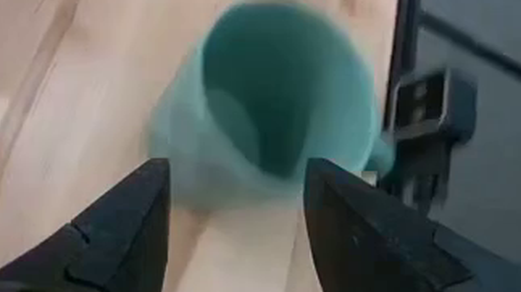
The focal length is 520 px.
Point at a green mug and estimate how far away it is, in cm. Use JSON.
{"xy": [266, 105], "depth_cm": 29.1}
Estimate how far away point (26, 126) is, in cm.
27.0
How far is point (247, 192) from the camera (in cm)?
22.2
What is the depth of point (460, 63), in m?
1.738
